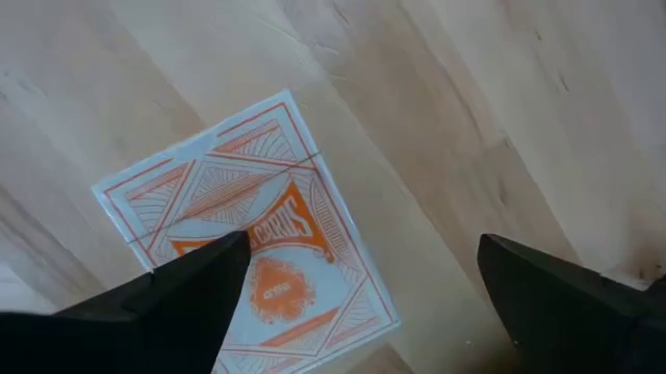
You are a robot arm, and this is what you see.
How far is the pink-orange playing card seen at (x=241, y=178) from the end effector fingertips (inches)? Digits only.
1.9
